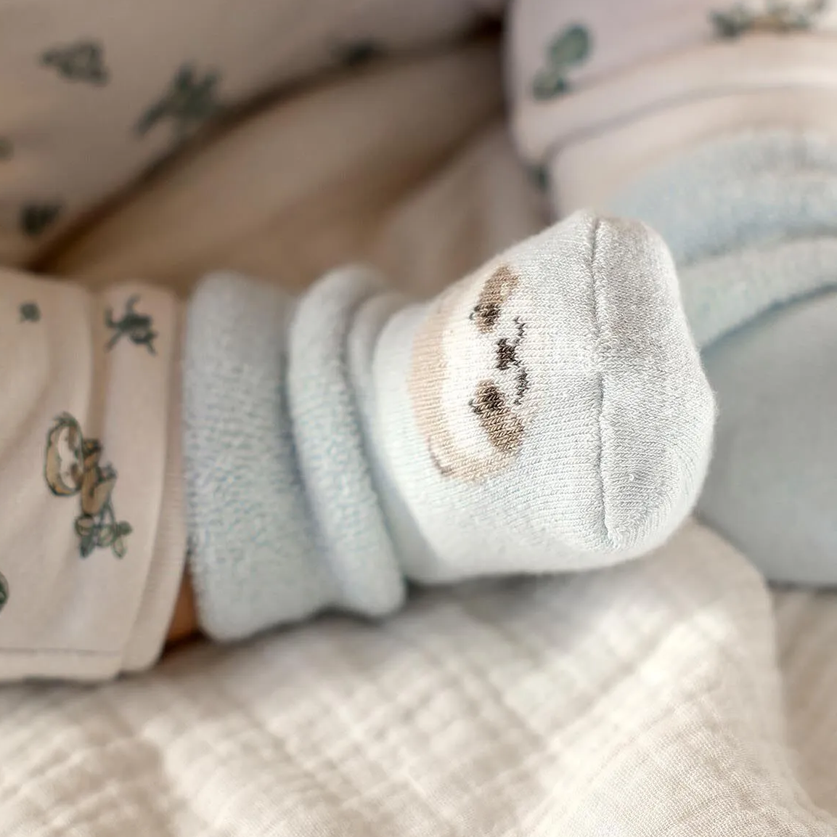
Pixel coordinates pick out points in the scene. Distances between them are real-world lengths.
distance from the spot at 437,607 to the spot at 824,6 is roughly 14.3 centimetres
Along the optical axis, the spot at 206,55 is offset behind the light blue sock seen at 436,428 by 10.3 centimetres.
The depth of the spot at 437,607 is 35.1 centimetres.
